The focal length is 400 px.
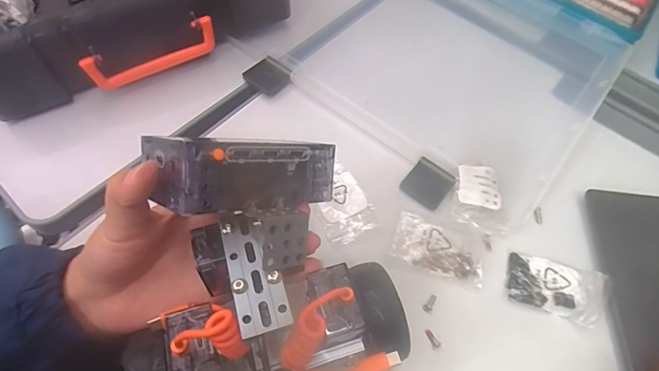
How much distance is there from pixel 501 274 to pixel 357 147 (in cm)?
16.3

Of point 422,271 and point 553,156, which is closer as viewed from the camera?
point 422,271

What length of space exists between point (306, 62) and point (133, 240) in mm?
285

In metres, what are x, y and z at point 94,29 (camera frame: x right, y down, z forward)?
(-0.197, -0.131, 0.338)

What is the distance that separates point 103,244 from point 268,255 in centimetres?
9.5

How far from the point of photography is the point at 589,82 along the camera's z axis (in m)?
0.418

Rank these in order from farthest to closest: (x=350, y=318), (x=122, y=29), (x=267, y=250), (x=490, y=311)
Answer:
(x=122, y=29), (x=490, y=311), (x=350, y=318), (x=267, y=250)

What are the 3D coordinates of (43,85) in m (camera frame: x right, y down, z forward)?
(-0.250, -0.087, 0.352)

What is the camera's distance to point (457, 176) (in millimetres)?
346

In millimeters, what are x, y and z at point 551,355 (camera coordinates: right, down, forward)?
(164, 125, 298)

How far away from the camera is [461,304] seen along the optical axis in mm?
311

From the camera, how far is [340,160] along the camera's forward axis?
361 mm

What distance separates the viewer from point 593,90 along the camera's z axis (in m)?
0.408

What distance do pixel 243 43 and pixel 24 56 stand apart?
0.629ft

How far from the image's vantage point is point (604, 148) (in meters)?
0.392

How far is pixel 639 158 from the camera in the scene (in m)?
0.394

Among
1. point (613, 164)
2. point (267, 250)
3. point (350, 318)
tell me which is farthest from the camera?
point (613, 164)

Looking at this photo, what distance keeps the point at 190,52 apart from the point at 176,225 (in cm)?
22.5

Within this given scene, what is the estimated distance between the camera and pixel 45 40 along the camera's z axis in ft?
1.068

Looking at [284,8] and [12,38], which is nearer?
[12,38]

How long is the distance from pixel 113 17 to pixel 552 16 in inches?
17.71

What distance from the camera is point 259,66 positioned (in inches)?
16.20

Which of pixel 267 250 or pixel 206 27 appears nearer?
pixel 267 250
